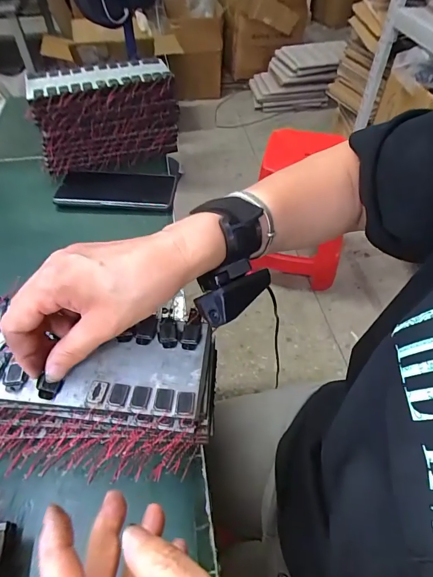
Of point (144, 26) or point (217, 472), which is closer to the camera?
point (217, 472)

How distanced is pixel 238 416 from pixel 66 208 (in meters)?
0.37

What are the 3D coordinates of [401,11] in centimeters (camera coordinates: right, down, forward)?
(57.4, -85.8, 113.2)

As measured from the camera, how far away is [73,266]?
0.23 meters

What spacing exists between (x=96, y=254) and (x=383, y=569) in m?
0.27

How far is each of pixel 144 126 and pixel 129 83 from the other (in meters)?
0.06

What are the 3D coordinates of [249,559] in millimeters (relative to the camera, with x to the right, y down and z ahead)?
(37, 307, 414)

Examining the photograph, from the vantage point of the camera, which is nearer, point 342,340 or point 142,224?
point 142,224

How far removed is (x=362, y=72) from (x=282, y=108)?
68.0 centimetres

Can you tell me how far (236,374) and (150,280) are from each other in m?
0.93

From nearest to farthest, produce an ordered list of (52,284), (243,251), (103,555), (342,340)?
(103,555), (52,284), (243,251), (342,340)

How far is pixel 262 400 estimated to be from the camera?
0.53m

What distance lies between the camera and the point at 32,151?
22.67 inches

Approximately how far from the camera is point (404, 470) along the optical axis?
8.43 inches

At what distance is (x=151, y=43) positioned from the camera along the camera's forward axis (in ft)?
5.29

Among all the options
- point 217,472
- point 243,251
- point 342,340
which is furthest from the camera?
point 342,340

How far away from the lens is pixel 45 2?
1746mm

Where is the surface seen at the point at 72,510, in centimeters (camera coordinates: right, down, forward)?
(-10.9, 16.9, 27.7)

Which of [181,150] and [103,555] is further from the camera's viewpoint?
[181,150]

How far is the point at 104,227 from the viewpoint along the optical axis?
1.629ft

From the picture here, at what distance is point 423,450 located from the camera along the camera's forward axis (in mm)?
205

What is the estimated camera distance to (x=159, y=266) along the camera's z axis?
0.791 ft

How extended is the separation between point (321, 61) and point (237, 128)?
55.0 centimetres
